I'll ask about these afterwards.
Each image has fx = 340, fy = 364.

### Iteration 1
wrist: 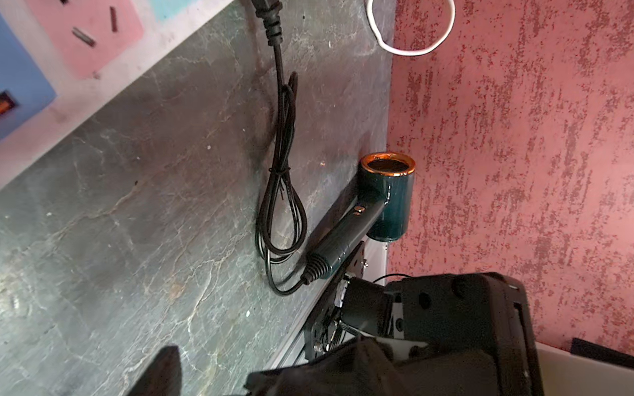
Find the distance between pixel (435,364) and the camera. It's roughly 12.4 cm from the lens.

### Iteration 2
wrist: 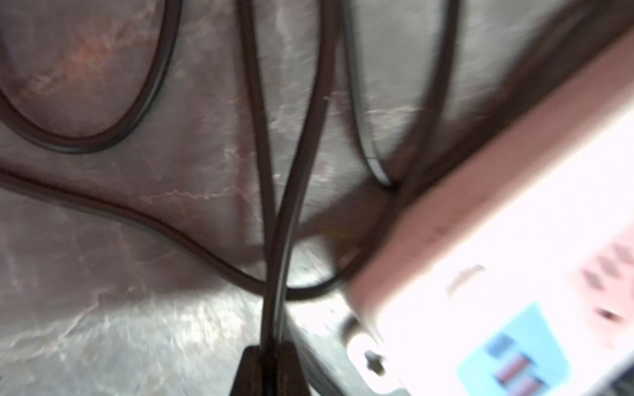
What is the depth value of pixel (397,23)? About 11.6 cm from the camera.

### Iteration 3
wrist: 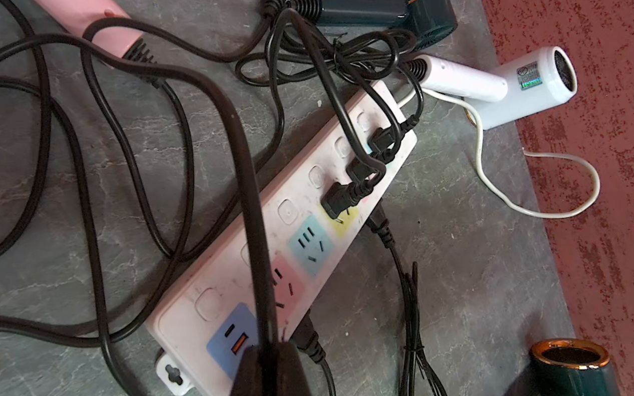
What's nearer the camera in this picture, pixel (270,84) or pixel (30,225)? Pixel (30,225), by the look of it.
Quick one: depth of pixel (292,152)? 30.3 cm from the camera.
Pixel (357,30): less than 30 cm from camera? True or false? false

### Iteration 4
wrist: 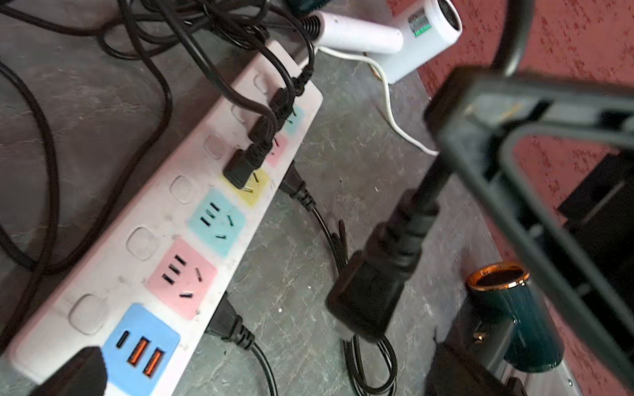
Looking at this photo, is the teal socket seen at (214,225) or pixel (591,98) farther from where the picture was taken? It would be the teal socket seen at (214,225).
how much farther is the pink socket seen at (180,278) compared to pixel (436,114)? Something like 11.6 cm.
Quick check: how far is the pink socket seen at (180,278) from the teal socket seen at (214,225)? About 3.9 cm, straight-line.

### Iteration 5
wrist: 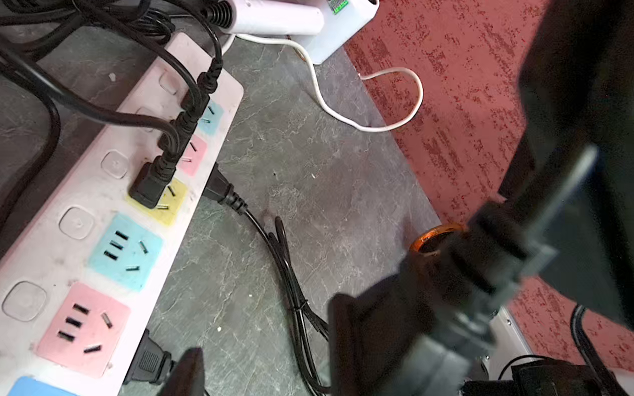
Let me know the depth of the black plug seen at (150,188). It's 20.1 cm away.
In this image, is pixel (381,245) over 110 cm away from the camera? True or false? false

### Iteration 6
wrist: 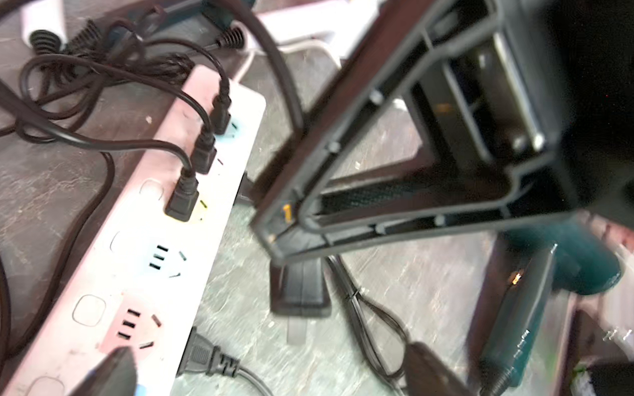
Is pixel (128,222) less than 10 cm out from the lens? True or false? false
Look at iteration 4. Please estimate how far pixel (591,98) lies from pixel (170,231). It's about 19.2 cm.
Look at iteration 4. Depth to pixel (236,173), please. Looks like 23.5 cm.
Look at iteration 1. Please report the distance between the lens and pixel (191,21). Depth: 13.9 cm.
